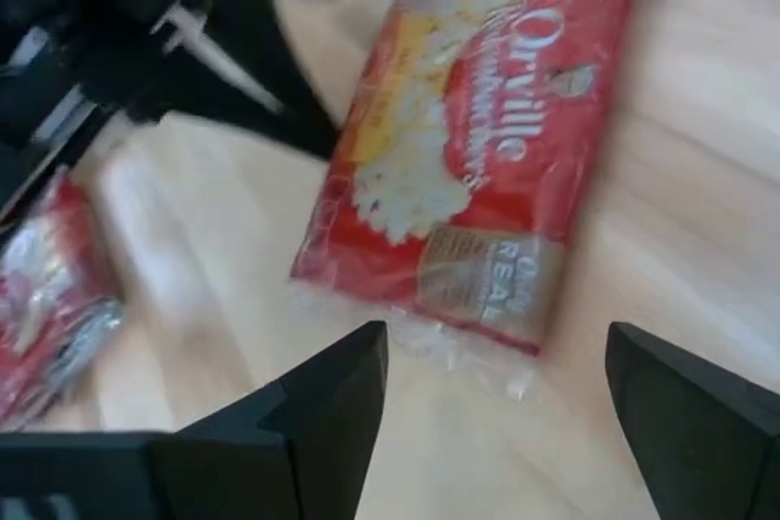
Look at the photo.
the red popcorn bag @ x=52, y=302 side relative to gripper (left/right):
left
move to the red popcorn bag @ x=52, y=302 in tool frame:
left by 23.3 cm / down by 5.5 cm / forward by 13.4 cm
